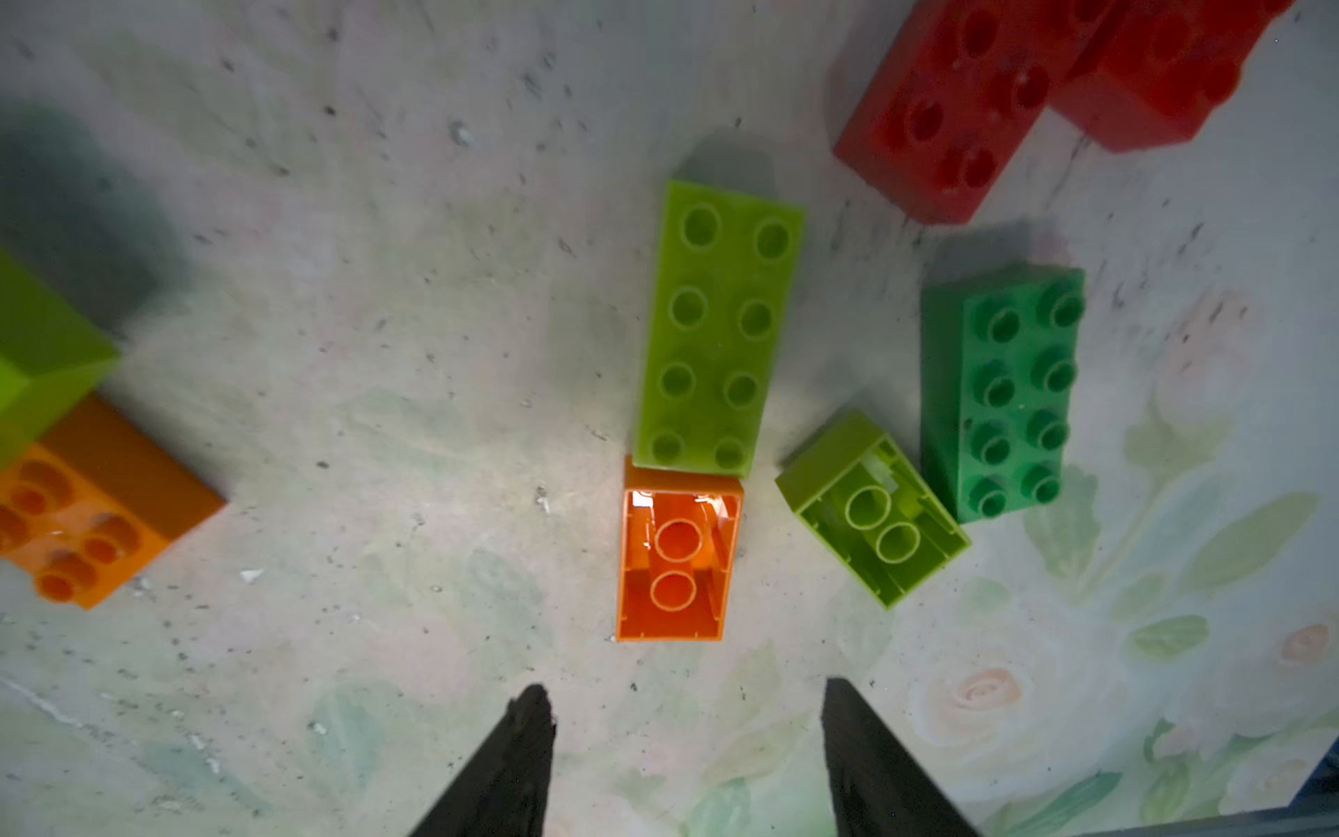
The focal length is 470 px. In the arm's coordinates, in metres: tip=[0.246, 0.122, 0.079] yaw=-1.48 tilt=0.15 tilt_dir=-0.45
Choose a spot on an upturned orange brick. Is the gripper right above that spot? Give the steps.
Upturned orange brick: at (676, 554)
Spot straight below the gripper: (668, 572)
Gap right in the picture ≈ 0.003 m
Gap up in the picture ≈ 0.006 m
Picture right, in the arm's axes = (cos(yaw), sin(yaw)) = (cos(-1.48), sin(-1.48)) = (0.091, -0.996)
Picture up, in the arm's axes = (-sin(yaw), cos(yaw)) = (0.996, 0.091)
Move = gap right × picture right + gap up × picture up = 0.003 × (0.091, -0.996) + 0.006 × (0.996, 0.091) = (0.006, -0.002) m
Target = tip + move = (0.246, 0.122) + (0.006, -0.002) = (0.252, 0.120) m
Distance to move = √(0.006² + (-0.002)²) = 0.006 m
Lined up (within 0.02 m)? 0.006 < 0.02, so yes
